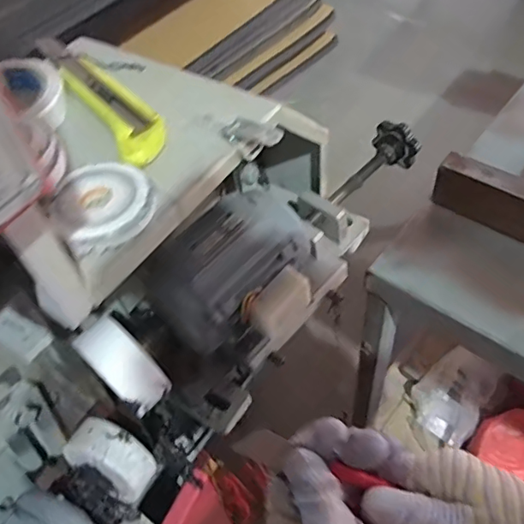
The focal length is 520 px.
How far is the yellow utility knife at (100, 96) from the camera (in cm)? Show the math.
Edge pixels: (49, 37), (146, 166)
Actual size across the view ~ 13.0 cm
Apparent size = sqrt((146 - 49)**2 + (166 - 37)**2) = 161 px
Depth = focal length * actual size / apparent size = 520 * 13.0 / 161 = 42.0 cm
